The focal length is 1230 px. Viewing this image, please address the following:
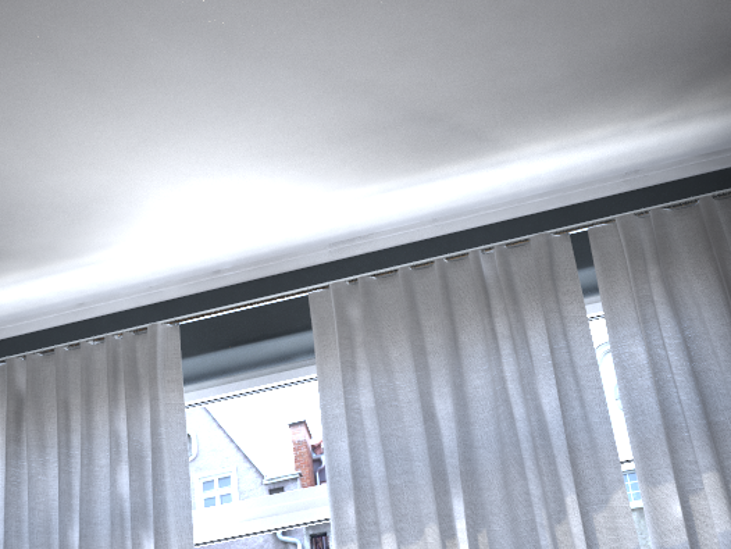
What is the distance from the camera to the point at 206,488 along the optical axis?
419cm

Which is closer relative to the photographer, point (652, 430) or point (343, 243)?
point (652, 430)

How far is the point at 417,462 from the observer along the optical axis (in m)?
3.61

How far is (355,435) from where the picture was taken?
11.9 ft

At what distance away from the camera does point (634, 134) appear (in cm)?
368

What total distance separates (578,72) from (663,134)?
506 mm

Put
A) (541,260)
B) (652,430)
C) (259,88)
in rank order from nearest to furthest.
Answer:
(259,88)
(652,430)
(541,260)

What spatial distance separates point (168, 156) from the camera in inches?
137

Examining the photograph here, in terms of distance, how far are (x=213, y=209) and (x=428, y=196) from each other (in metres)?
0.68

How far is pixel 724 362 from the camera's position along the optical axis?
345 centimetres

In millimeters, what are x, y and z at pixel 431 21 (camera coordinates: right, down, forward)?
(164, -628, 3033)

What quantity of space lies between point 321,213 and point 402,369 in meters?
0.57

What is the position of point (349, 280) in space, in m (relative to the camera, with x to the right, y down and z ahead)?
(-0.05, 0.02, 3.86)

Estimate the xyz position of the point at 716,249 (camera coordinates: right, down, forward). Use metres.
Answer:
(1.01, -0.07, 3.53)

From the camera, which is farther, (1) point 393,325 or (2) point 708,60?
(1) point 393,325

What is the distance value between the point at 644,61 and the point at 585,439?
105 cm

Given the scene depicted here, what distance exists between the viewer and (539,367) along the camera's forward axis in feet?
11.9

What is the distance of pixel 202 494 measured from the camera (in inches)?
165

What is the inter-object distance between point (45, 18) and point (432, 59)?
3.22 ft

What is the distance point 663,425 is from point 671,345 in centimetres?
25

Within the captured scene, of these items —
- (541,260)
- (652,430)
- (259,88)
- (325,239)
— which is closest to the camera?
(259,88)

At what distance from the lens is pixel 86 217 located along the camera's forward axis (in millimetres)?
3752

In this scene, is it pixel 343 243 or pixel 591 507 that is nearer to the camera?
pixel 591 507
